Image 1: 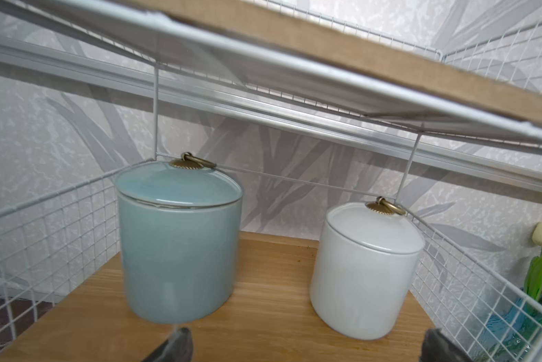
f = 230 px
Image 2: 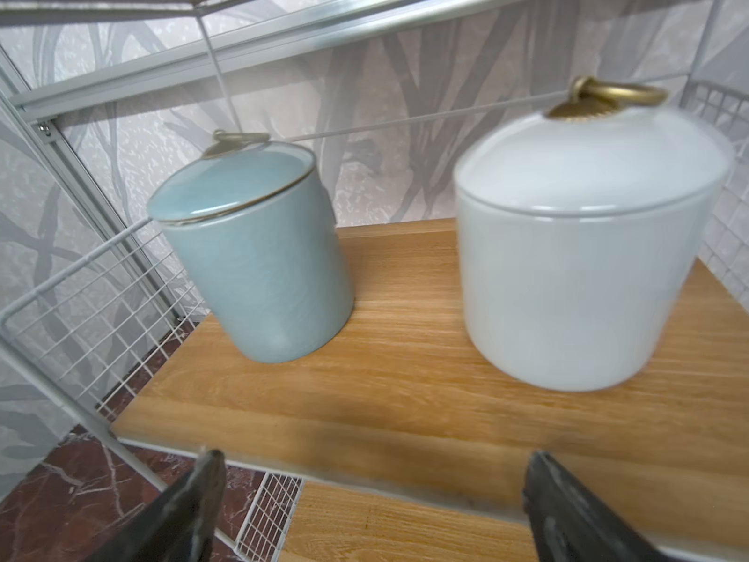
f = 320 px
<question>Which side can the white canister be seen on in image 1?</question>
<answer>right</answer>
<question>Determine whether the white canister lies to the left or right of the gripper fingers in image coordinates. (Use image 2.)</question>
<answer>right</answer>
